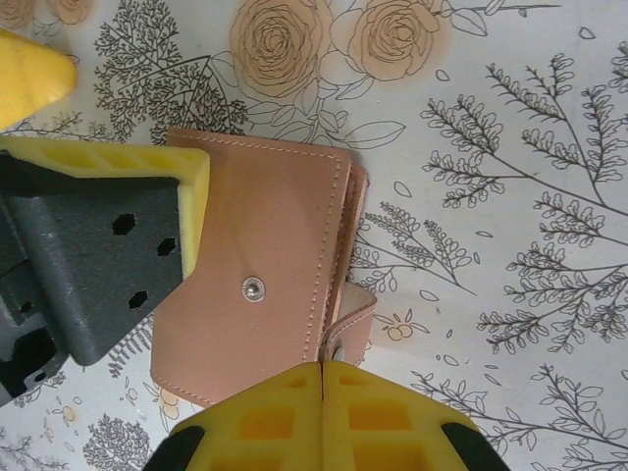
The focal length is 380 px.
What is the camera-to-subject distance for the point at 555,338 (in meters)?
0.117

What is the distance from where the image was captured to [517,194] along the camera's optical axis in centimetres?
11.5

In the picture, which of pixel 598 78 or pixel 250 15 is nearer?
pixel 598 78

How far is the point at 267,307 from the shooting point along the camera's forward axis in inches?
5.32

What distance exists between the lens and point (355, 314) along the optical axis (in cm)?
11.8

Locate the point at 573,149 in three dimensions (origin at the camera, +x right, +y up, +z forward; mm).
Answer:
(73, 24, 108)

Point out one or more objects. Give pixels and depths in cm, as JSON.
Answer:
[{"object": "snap stud", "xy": [254, 288], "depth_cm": 13.6}]

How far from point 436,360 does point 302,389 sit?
7.2 cm

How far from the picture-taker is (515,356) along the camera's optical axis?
0.401 feet

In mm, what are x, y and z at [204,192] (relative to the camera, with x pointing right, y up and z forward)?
(-35, 13, 121)

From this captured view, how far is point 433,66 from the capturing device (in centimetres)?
11.8

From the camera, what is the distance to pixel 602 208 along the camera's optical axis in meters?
0.107

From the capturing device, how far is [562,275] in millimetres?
114

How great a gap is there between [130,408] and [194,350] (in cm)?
8.0

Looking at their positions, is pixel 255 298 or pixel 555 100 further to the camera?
pixel 255 298

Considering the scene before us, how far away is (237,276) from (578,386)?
0.379 feet

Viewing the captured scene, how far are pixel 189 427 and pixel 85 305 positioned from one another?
0.157 feet

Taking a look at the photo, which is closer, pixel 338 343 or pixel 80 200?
pixel 80 200
